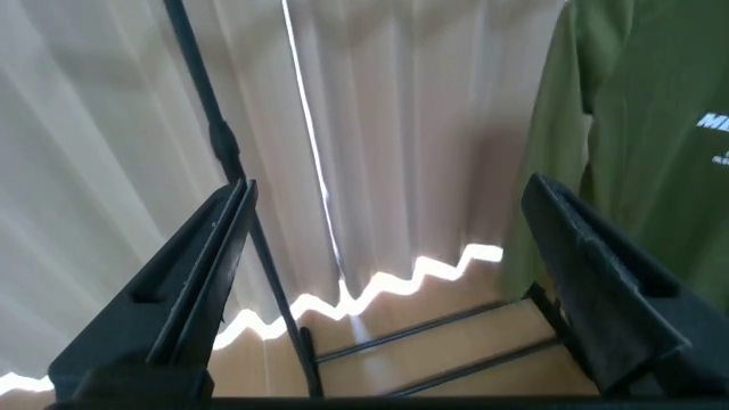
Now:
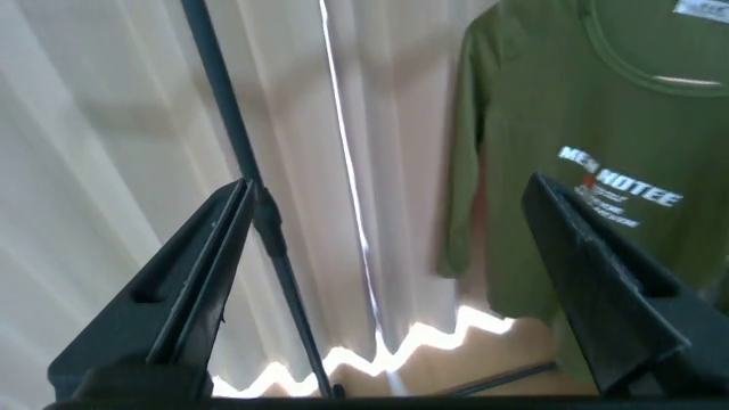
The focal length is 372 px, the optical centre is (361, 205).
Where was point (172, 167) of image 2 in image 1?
[143, 117]
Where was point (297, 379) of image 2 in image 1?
[267, 322]
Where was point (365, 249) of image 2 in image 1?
[325, 198]
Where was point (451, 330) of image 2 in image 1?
[409, 277]
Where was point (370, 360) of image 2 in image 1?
[334, 305]
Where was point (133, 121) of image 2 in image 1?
[104, 71]
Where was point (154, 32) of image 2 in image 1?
out of view
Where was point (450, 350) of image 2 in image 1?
[408, 295]
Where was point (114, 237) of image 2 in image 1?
[89, 184]
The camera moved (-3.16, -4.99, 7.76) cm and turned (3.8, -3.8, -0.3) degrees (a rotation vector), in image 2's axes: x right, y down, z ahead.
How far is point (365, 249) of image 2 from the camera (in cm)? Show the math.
In image 1: (325, 198)
Lens distortion: small
With the camera's turn undone = (325, 198) rotated by (-3.8, 3.8, 0.3) degrees = (350, 223)
Shift in y = 223 - 249 = -26 px
Pixels from centre = 223 - 205 = 18 px
Depth = (focal length · move down - pixels from centre · move ahead) / shift = (372 · (-4.99) - 18 · 7.76) / (-26) = (-1856.28 - 139.68) / (-26) = -1995.96 / (-26) = 76.8 cm
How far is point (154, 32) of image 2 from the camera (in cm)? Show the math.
In image 1: out of view, so can't triangulate
Depth by eye ≈ 45.3 cm
